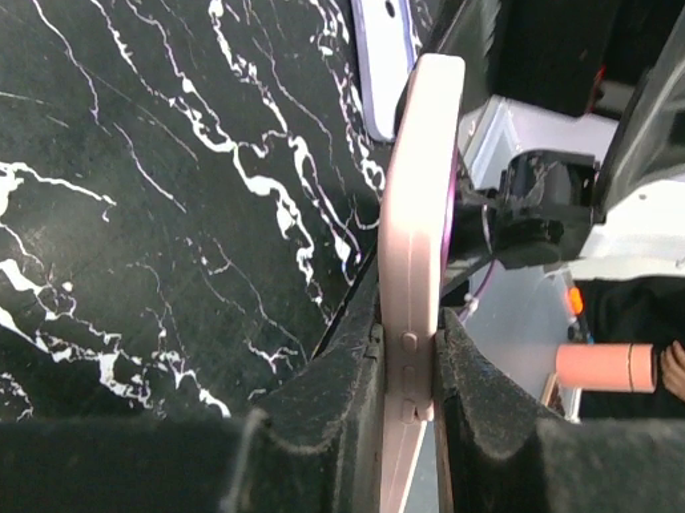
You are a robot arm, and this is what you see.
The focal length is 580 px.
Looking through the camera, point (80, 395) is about 25.8 cm away.
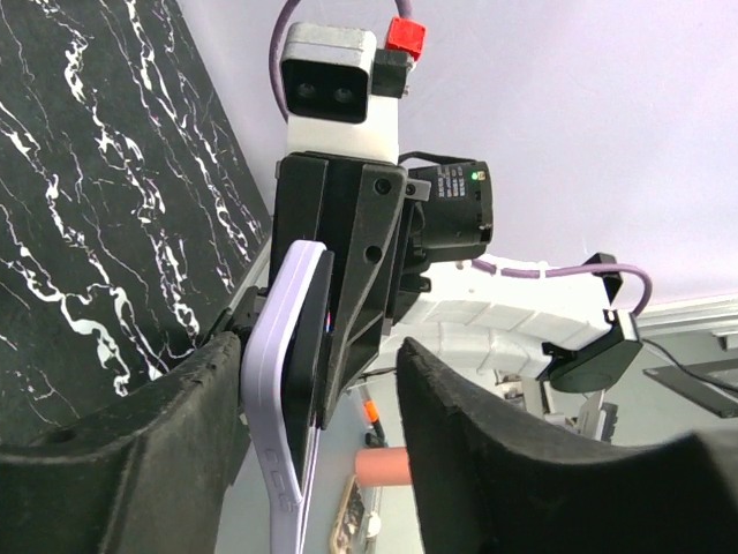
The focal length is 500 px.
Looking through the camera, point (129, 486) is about 5.8 cm away.
